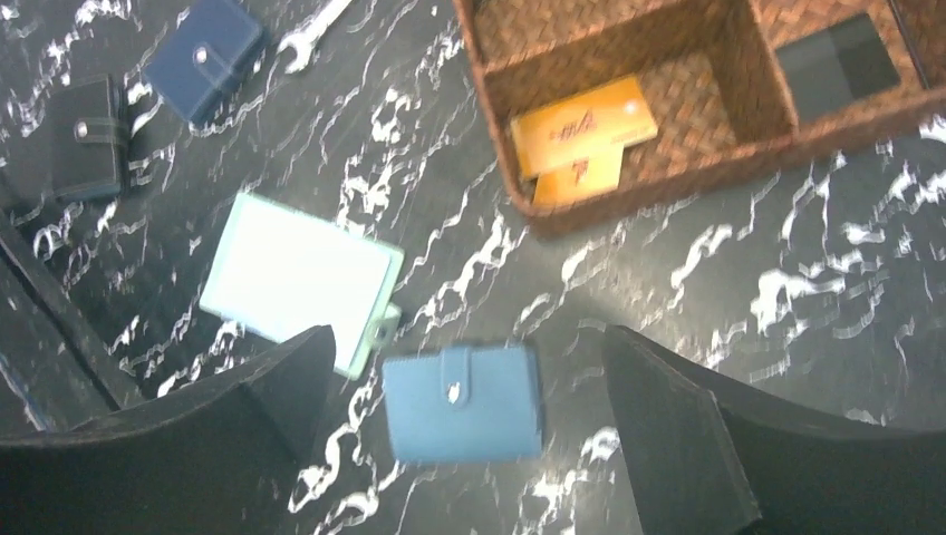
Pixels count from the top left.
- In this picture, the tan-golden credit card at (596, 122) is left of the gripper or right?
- Confirmed: right.
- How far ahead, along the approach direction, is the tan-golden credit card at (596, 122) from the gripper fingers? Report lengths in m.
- 0.210m in the pointing direction.
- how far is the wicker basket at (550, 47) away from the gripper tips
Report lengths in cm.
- The fingertips are 20.2cm from the wicker basket at (550, 47).
